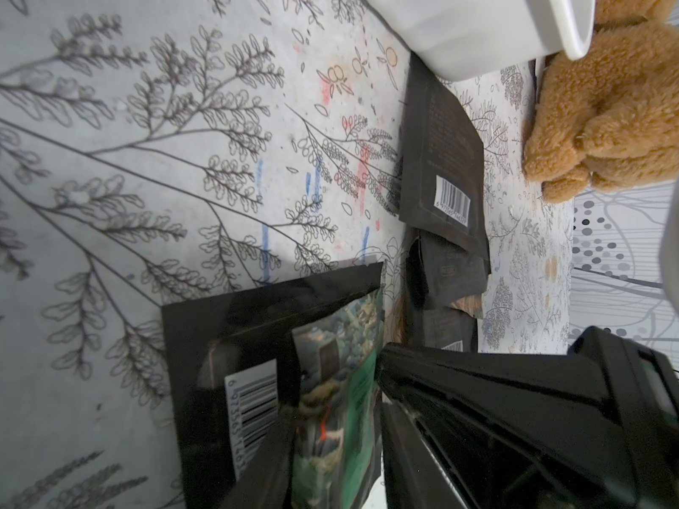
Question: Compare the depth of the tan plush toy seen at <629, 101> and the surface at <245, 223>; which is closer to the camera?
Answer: surface at <245, 223>

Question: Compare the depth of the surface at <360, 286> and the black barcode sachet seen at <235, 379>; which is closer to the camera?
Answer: black barcode sachet seen at <235, 379>

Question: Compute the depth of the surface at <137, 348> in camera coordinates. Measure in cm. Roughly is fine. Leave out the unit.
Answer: 7

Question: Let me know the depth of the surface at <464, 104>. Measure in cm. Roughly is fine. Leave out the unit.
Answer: 20

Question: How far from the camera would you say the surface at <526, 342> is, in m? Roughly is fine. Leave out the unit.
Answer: 0.32

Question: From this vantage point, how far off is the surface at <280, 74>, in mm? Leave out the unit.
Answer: 98

